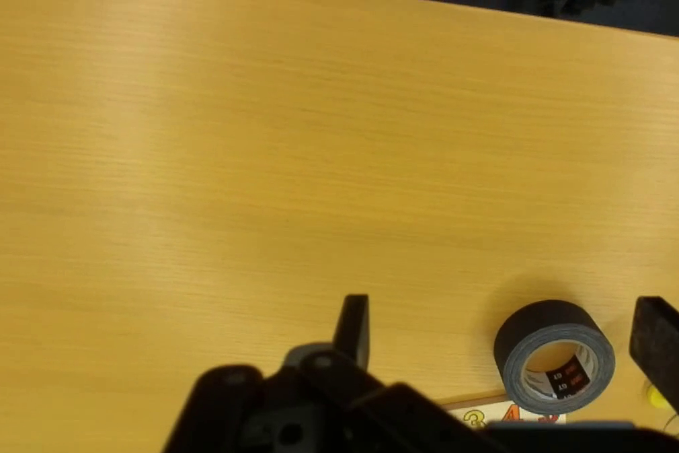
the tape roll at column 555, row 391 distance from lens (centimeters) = 55
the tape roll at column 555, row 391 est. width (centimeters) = 12
